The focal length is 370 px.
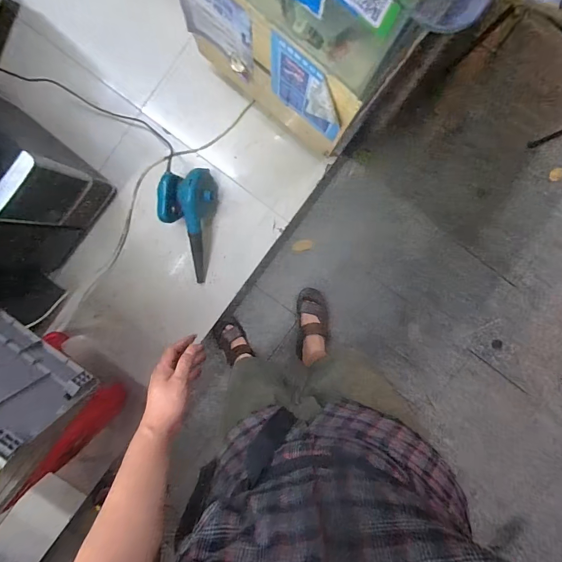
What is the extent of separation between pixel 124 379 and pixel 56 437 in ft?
0.872

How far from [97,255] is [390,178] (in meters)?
1.075

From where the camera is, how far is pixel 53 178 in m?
0.952

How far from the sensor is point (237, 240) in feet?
4.094

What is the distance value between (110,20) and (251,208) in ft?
2.507

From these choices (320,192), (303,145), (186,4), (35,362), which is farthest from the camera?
(320,192)

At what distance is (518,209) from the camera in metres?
1.394

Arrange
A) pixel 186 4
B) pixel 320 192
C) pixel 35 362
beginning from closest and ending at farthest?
pixel 35 362 < pixel 186 4 < pixel 320 192

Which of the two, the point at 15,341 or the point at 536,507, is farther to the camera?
the point at 536,507

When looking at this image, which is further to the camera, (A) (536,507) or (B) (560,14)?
(A) (536,507)

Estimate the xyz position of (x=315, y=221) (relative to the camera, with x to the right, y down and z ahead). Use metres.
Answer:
(0.128, -0.223, 1.378)

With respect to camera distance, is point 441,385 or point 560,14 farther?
point 441,385

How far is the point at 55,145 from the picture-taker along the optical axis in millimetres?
1211

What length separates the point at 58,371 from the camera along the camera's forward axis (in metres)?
0.773

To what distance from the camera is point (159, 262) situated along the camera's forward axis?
4.182 ft

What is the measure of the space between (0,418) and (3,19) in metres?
1.192

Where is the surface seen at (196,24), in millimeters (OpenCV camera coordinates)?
(-203, -621, 896)

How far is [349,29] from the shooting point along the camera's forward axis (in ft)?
2.060

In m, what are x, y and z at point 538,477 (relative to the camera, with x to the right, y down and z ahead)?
(1.004, 0.763, 1.440)

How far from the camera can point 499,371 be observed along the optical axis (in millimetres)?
1458

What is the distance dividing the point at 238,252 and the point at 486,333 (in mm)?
1015

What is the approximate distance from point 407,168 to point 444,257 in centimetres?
37.4

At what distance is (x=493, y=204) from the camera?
1.405 m
